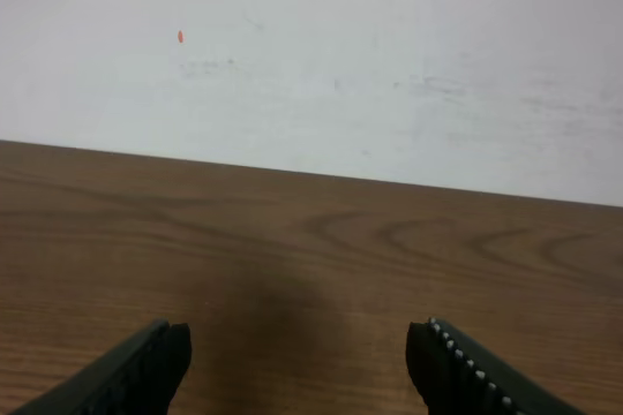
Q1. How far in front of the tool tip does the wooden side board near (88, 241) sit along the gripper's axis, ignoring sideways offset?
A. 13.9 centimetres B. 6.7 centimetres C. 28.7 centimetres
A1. C. 28.7 centimetres

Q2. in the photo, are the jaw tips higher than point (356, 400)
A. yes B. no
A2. A. yes

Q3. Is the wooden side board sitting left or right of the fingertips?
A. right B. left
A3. B. left

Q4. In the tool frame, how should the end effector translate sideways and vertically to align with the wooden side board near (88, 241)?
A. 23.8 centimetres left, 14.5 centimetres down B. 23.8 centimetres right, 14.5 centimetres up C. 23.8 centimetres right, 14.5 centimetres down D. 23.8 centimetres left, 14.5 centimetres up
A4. A. 23.8 centimetres left, 14.5 centimetres down

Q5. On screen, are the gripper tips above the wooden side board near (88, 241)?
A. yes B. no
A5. B. no

